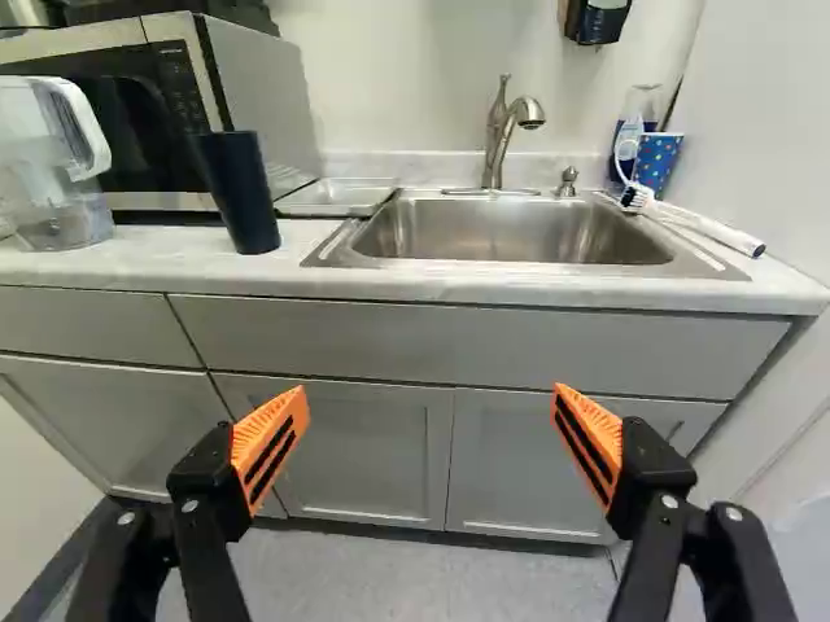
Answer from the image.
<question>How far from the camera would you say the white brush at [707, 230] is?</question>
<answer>53.4 centimetres</answer>
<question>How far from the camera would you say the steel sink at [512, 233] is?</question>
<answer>82.1 centimetres</answer>
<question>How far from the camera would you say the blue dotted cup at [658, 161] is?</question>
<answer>69.0 centimetres</answer>
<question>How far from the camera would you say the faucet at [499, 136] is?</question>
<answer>70.9 centimetres</answer>
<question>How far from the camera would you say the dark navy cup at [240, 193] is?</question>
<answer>44.1 centimetres</answer>
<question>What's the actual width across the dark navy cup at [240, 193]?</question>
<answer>7.6 centimetres</answer>
